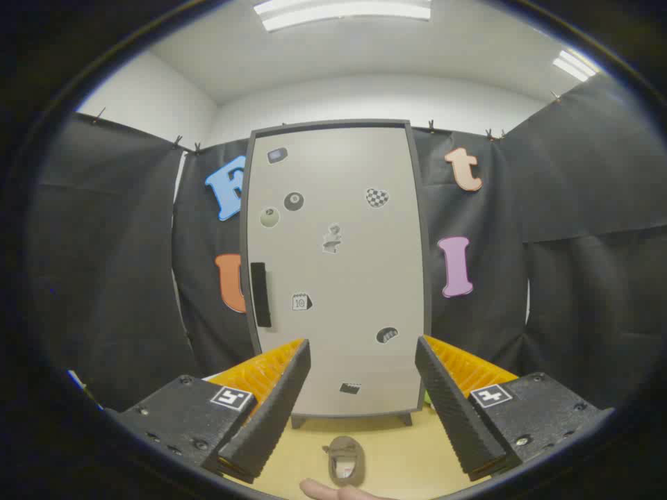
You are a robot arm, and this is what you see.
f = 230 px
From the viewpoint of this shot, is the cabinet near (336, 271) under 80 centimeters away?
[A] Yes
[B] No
A
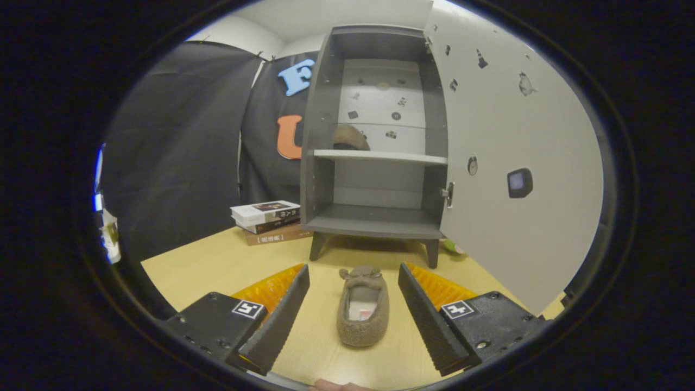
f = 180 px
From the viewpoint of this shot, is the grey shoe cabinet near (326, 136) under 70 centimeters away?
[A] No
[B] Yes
B
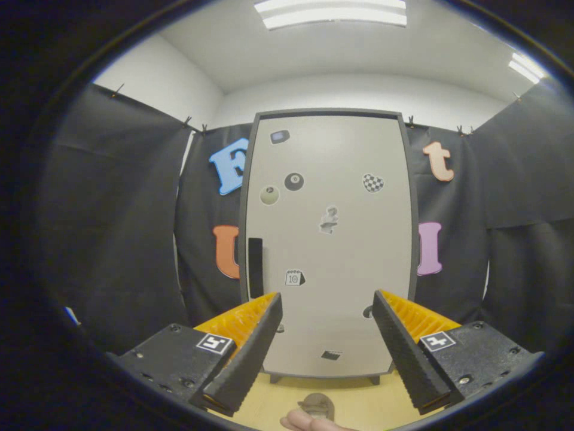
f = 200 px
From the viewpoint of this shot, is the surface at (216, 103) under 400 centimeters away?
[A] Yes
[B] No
A
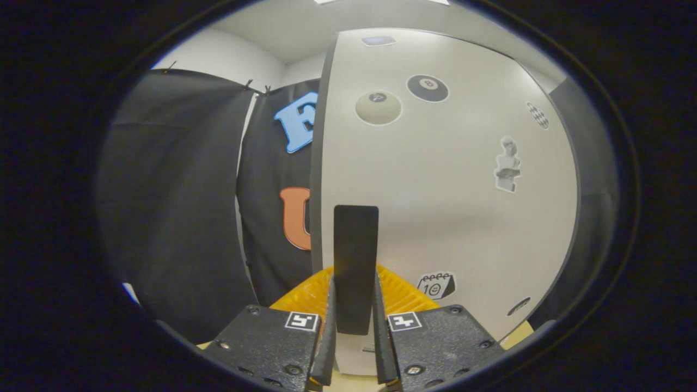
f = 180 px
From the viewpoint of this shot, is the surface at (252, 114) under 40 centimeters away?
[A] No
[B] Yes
A
